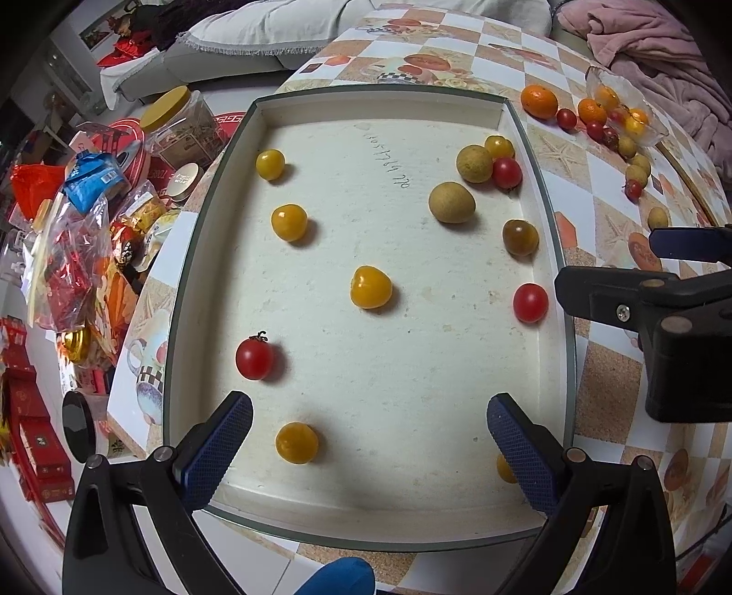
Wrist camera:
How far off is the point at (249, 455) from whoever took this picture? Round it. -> 0.14 m
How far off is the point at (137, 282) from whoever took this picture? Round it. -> 0.33 m
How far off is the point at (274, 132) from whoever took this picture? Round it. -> 0.21 m
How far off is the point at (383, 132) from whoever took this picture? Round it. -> 0.20 m
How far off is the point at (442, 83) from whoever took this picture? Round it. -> 0.22 m
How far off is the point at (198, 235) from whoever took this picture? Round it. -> 0.15 m
